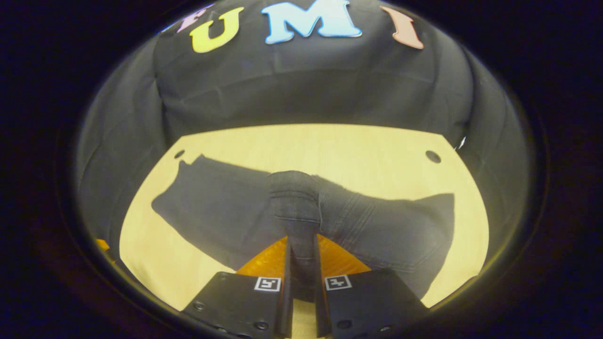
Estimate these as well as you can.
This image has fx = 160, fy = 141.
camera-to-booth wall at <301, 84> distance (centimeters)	37
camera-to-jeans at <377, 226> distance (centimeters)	17
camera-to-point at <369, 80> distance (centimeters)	33
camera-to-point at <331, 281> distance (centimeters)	7
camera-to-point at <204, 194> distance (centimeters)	24
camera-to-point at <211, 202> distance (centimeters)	22
